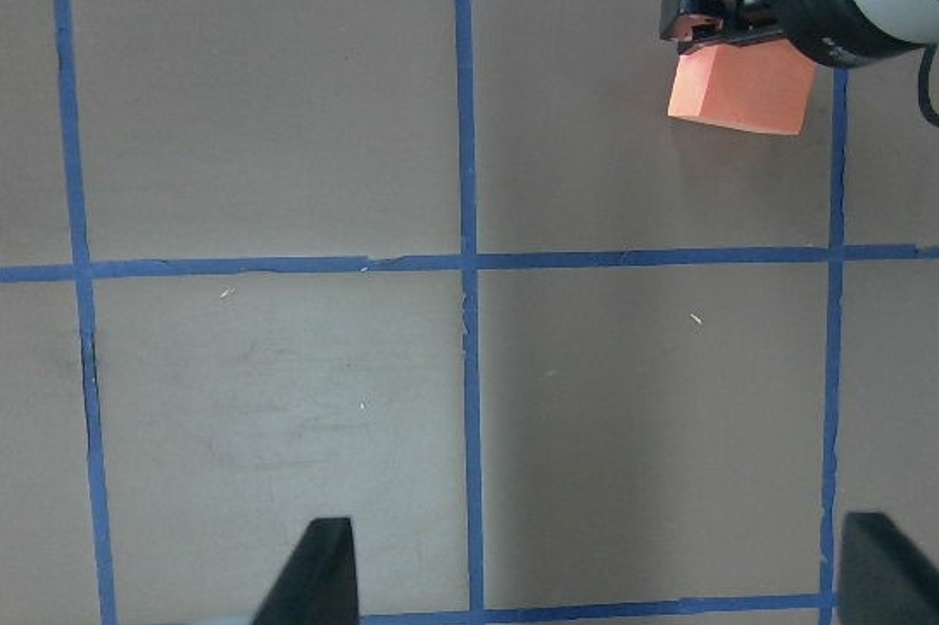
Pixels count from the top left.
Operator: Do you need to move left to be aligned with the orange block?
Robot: No.
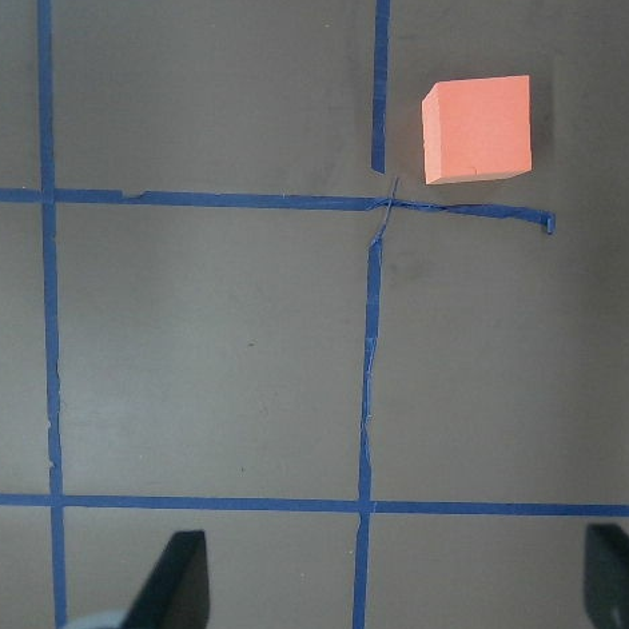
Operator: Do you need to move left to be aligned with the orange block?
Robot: No.
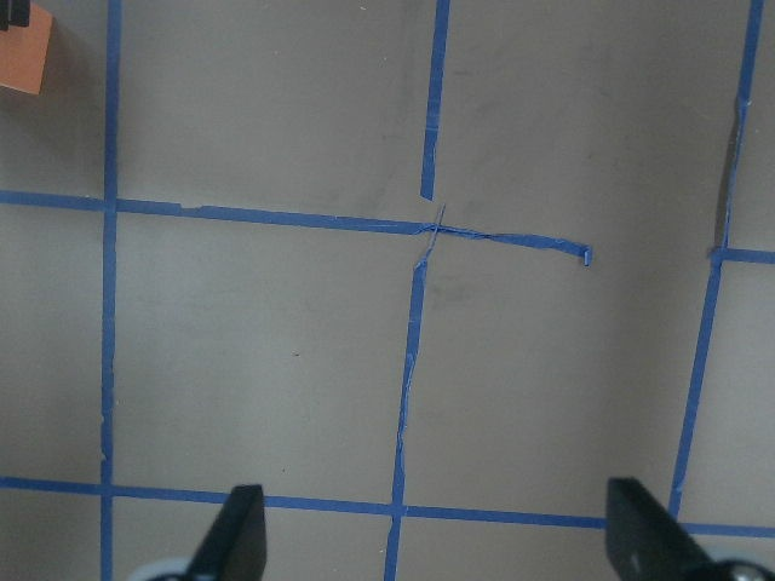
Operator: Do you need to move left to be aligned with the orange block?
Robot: Yes.
